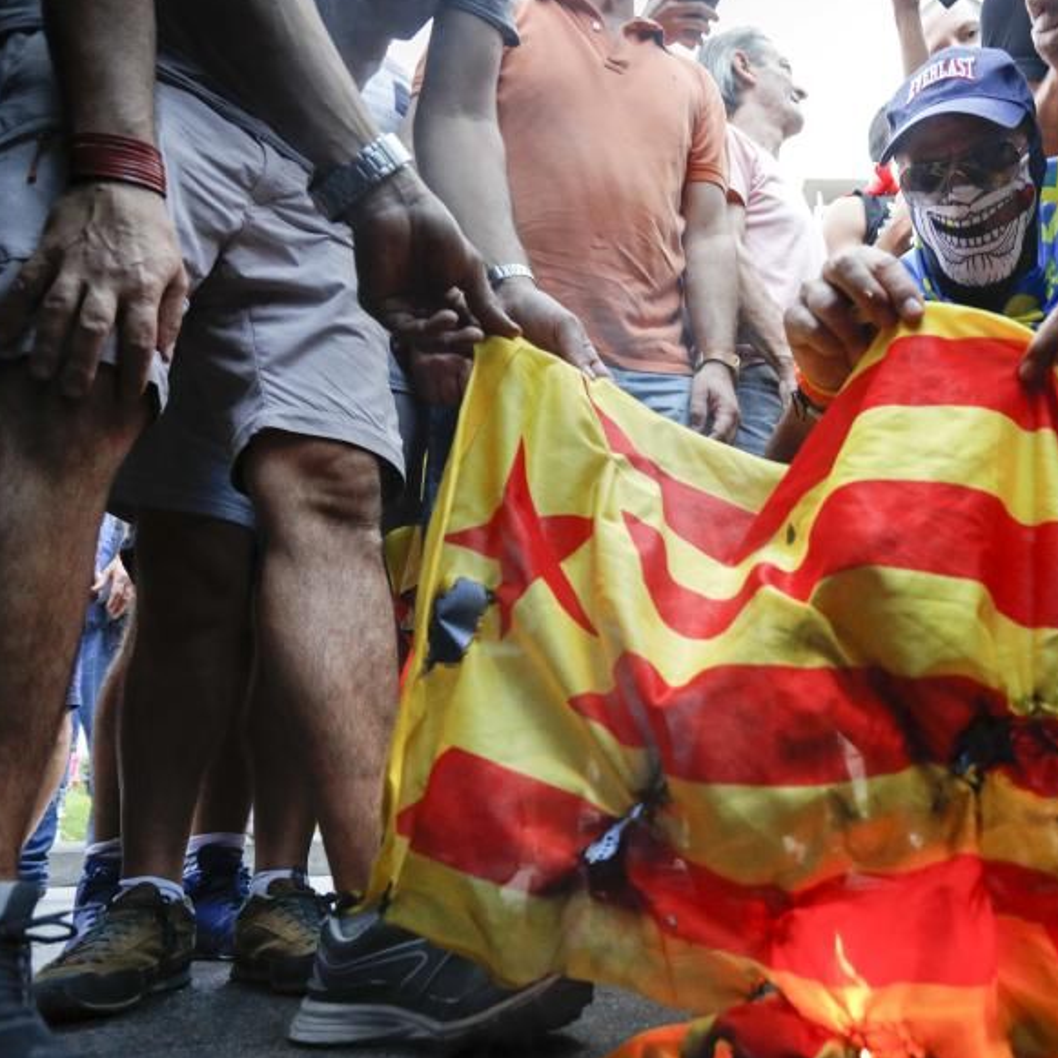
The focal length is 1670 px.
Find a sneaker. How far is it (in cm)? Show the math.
Pixel: (421, 993)
Edge pixels: (312, 978), (578, 1015)
Span in pixels = √((578 - 312)² + (1015 - 978)²) = 269 px
Real span ≈ 27.6 cm
Depth = focal length · real span / span in pixels = 1670 · 27.6 / 269 = 171.3 cm
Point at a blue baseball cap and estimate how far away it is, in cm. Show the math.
Pixel: (960, 93)
Edge pixels: (885, 110), (1022, 77)
Span in pixels = √((1022 - 885)² + (110 - 77)²) = 141 px
Real span ≈ 17.6 cm
Depth = focal length · real span / span in pixels = 1670 · 17.6 / 141 = 208.5 cm
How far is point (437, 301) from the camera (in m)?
1.86
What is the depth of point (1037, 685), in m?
1.46
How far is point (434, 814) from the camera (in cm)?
148.5
